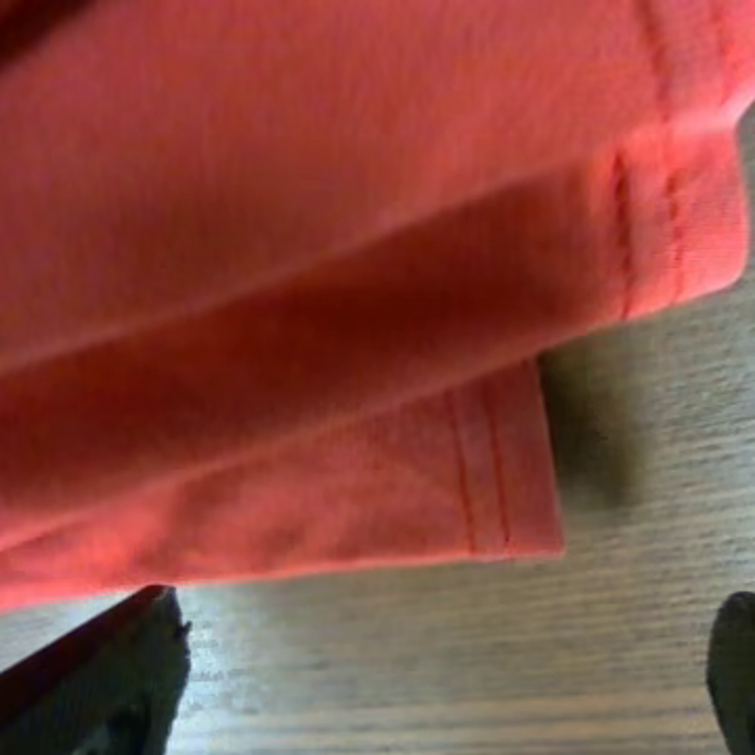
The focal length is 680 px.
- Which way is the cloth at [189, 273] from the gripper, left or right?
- To center on the cloth at [189, 273], the arm must translate left.
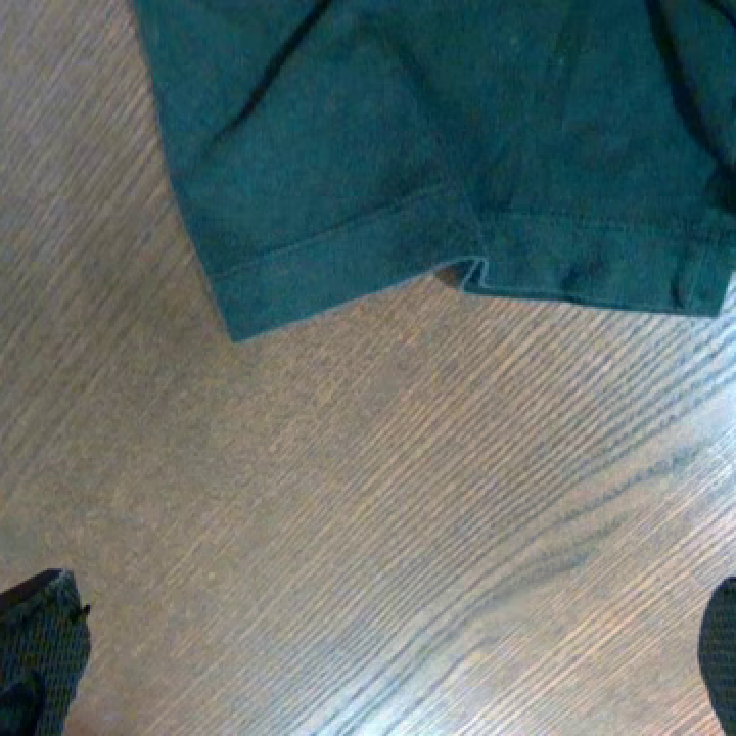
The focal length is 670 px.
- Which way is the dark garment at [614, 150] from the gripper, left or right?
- To center on the dark garment at [614, 150], the arm must translate right.
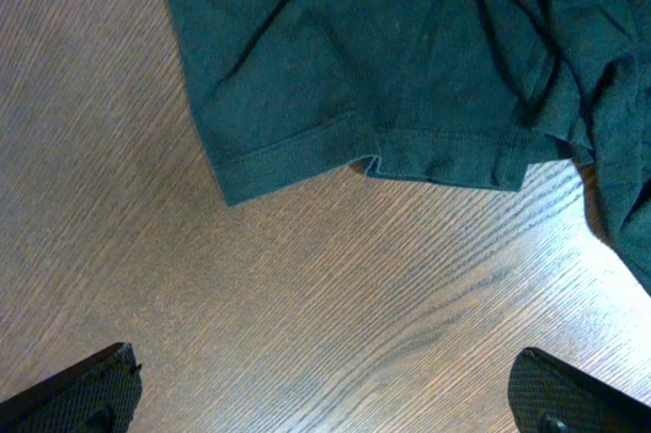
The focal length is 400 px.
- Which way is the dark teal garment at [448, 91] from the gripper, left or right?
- To center on the dark teal garment at [448, 91], the arm must translate right.
